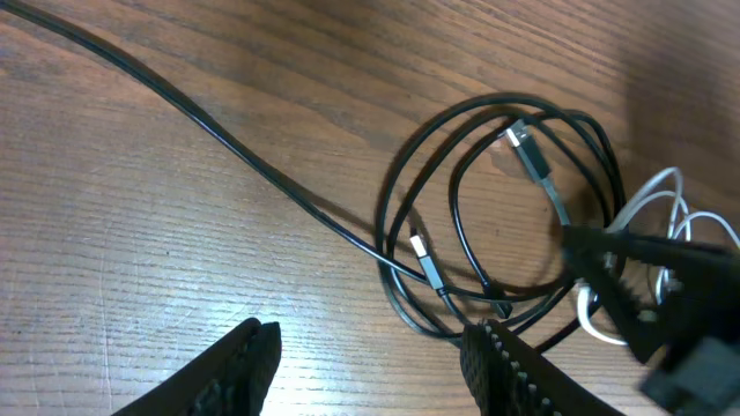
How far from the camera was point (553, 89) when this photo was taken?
23.8 cm

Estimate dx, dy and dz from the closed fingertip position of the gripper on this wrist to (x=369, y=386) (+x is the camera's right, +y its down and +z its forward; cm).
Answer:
(-0.2, 7.4, 13.1)

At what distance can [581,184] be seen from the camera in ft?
0.836

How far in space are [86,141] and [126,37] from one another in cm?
5.0

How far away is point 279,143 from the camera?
192 millimetres

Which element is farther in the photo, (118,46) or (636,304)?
(636,304)

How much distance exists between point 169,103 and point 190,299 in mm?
97

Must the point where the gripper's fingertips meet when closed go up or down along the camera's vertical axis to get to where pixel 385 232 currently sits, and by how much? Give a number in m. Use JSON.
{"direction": "up", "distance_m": 0.020}

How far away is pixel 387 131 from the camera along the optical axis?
8.22 inches

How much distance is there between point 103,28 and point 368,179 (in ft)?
0.459

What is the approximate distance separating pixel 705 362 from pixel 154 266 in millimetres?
250

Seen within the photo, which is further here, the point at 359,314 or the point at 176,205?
the point at 359,314

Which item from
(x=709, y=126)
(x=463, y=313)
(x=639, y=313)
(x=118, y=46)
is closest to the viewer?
(x=118, y=46)

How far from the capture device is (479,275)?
23.7 centimetres

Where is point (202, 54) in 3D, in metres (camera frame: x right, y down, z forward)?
(-0.081, -0.073, 0.177)

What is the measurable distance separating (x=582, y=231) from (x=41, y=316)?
0.287 m

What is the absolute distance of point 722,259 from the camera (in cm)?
17.7

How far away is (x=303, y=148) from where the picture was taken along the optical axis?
7.73 inches

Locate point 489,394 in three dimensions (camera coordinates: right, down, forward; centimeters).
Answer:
(2.1, 3.4, 6.8)

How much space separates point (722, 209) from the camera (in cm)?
30.1

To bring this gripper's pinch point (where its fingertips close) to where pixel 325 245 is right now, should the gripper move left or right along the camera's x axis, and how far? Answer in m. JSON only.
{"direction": "left", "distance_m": 0.025}

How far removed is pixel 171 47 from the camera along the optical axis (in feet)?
0.566

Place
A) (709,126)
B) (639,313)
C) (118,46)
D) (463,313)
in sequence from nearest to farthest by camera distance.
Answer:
1. (118,46)
2. (639,313)
3. (463,313)
4. (709,126)

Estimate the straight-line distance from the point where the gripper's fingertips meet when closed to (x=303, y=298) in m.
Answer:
0.119

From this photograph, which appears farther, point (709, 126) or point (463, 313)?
point (709, 126)

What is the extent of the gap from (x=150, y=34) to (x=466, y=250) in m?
0.199

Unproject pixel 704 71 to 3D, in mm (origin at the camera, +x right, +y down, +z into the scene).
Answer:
(246, -102, 276)
